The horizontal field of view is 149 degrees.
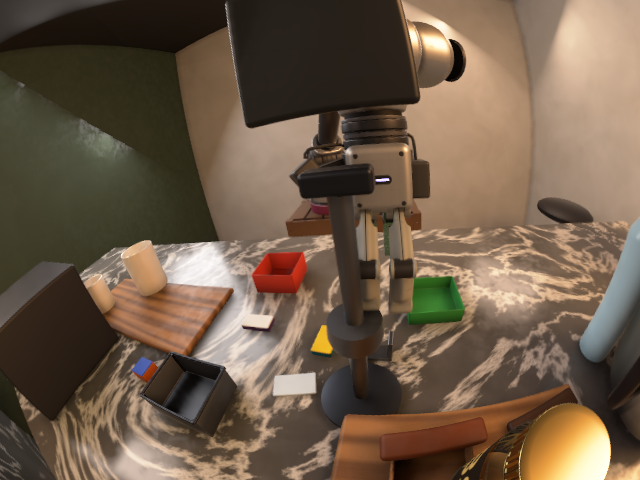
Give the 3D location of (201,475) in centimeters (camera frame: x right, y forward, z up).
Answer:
(-15.3, 18.4, -30.4)

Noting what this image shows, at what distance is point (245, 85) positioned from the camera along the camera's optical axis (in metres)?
0.140

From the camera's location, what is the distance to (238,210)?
267.6cm

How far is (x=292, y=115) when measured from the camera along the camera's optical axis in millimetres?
144

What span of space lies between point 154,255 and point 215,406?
1.577 feet

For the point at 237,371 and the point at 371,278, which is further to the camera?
the point at 237,371

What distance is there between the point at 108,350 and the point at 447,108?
2565 millimetres

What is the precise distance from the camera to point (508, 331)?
31.2cm

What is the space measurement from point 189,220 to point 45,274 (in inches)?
88.79

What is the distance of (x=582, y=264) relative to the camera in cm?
37.0

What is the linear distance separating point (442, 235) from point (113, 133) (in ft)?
7.803

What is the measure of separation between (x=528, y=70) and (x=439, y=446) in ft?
9.331

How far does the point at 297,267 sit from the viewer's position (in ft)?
1.771

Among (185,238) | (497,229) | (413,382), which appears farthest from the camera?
(185,238)

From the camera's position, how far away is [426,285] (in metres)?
0.457

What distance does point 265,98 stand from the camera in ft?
0.465

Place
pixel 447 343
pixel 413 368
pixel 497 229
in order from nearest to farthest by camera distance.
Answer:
pixel 413 368
pixel 447 343
pixel 497 229

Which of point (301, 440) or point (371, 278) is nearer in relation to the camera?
point (371, 278)

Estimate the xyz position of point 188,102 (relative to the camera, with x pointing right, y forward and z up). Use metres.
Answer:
(-1.469, 2.164, 1.536)

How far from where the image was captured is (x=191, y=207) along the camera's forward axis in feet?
8.029

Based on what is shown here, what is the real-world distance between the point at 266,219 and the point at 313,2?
8.598 feet

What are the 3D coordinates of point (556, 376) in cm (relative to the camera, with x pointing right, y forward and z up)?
(35.5, 20.1, -20.5)
